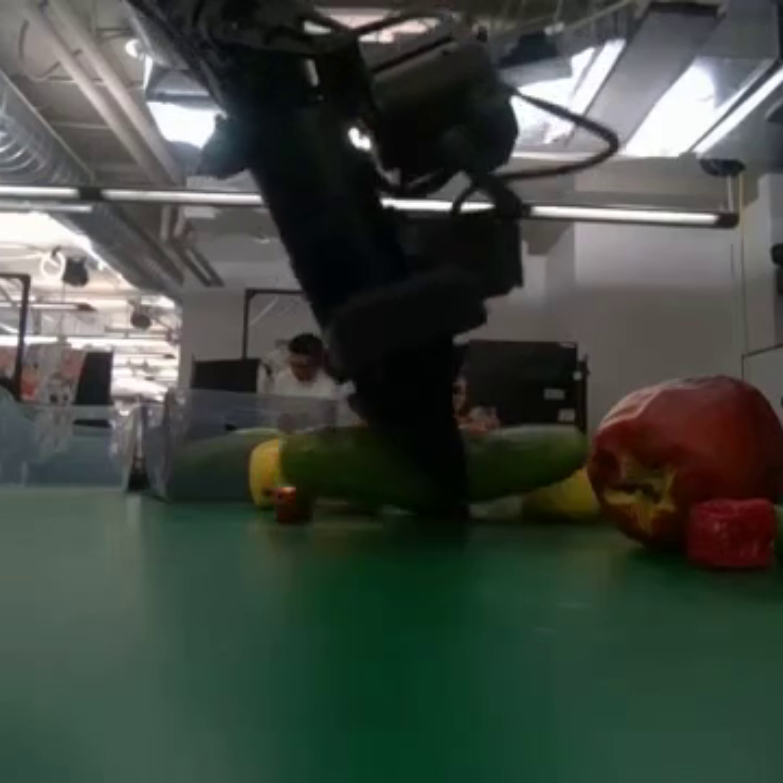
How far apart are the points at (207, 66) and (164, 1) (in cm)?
3.6
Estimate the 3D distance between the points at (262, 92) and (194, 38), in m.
0.039
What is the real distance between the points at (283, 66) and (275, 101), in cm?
2.4
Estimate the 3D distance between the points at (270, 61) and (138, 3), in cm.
10.3
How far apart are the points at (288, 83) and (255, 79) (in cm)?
2.0
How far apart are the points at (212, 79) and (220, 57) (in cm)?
3.5
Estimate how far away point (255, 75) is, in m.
0.348
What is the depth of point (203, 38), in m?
0.345
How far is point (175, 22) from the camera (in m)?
0.348
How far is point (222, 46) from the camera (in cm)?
34.4
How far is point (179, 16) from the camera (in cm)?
34.7
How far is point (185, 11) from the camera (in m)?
0.347
